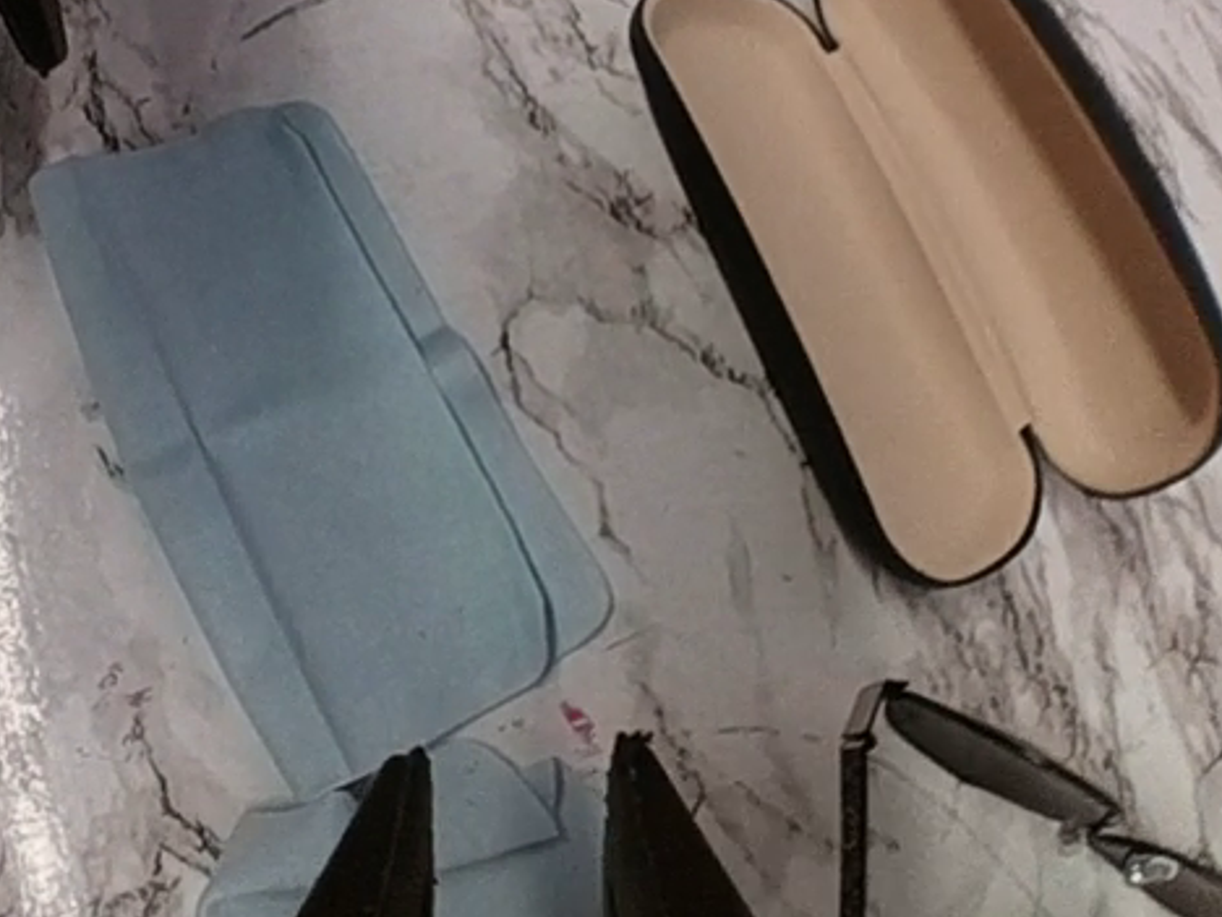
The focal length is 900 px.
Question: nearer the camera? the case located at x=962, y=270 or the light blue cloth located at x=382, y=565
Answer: light blue cloth

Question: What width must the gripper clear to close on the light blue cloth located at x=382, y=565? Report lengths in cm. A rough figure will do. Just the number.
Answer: 7

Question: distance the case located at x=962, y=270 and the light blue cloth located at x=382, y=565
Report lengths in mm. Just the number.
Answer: 150

